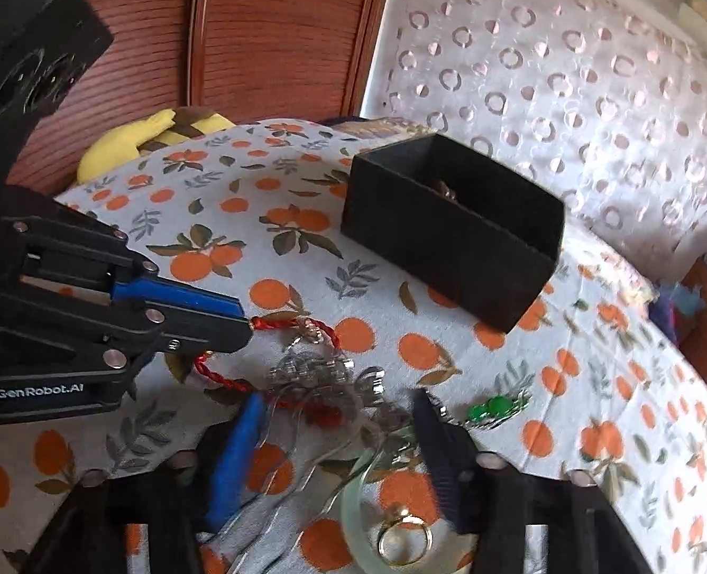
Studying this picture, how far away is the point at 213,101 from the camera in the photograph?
0.746m

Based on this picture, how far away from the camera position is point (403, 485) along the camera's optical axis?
110 mm

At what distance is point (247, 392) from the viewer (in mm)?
126

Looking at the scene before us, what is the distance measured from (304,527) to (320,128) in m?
0.409

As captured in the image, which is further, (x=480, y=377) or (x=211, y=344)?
(x=480, y=377)

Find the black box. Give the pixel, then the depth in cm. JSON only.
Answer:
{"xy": [450, 256], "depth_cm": 17.5}

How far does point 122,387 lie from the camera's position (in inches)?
2.81

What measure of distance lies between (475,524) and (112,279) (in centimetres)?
14.6

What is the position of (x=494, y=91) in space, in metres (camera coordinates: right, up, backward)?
(0.862, 1.202, -1.588)

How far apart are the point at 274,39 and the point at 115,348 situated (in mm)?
1048

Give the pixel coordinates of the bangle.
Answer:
(365, 542)

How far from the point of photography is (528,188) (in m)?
0.233

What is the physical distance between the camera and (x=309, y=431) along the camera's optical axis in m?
0.120

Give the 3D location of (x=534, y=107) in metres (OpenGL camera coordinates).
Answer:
(1.069, 1.083, -1.492)

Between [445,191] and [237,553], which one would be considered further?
[445,191]

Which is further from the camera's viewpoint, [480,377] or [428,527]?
[480,377]

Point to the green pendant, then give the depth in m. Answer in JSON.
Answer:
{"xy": [492, 409], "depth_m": 0.138}

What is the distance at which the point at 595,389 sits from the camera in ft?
0.529

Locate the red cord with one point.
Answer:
[318, 330]

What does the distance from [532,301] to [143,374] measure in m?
0.195

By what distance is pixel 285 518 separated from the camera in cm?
9.3
